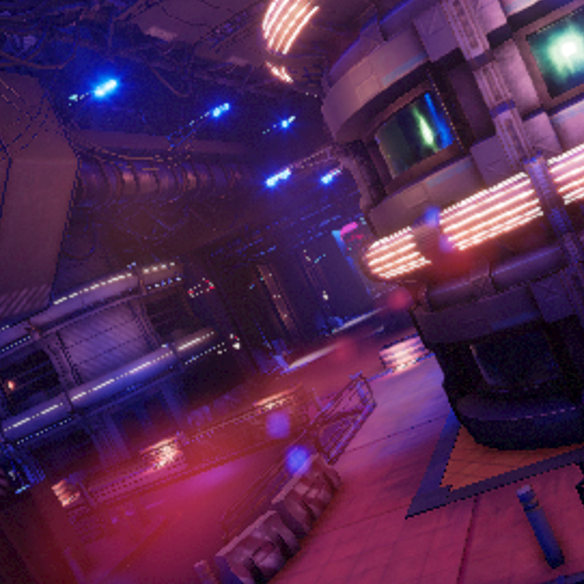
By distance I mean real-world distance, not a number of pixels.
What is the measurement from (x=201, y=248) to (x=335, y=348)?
10.6m

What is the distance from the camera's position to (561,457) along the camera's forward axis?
1126 centimetres

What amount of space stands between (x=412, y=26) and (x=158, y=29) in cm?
1062

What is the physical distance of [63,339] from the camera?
3722cm

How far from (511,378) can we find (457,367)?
110 inches

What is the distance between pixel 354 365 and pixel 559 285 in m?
22.5

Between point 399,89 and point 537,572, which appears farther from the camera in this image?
point 399,89

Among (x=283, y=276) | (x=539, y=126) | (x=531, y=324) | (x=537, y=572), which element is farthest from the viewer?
(x=283, y=276)

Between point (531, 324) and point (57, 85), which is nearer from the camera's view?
point (531, 324)

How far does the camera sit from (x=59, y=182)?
21759 millimetres

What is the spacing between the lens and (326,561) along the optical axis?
1197 centimetres

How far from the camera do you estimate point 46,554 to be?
18922mm

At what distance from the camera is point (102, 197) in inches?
1060

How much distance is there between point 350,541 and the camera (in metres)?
12.3

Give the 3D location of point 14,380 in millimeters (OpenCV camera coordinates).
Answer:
(-14659, 4885, 39157)

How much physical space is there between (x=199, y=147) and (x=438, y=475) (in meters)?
24.2

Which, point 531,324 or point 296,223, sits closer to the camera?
point 531,324

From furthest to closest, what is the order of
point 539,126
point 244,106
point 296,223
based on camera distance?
point 296,223 → point 244,106 → point 539,126

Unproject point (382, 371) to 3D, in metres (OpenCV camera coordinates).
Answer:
(3.83, 3.30, 27.75)

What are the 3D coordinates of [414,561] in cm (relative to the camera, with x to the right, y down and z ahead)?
(193, 417, 1031)

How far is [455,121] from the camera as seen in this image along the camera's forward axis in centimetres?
1182

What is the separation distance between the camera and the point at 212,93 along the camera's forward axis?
135 feet

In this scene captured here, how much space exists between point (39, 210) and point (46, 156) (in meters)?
1.60
